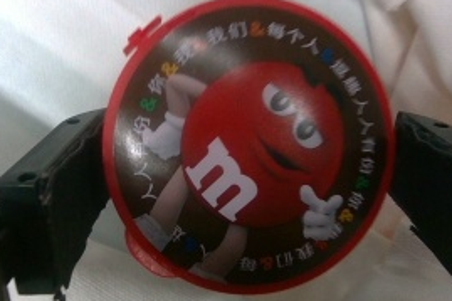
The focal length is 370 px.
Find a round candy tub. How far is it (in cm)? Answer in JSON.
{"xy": [247, 145], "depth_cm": 8.2}
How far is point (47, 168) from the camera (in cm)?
6.9
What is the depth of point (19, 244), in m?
0.066
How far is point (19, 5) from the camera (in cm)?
14.0
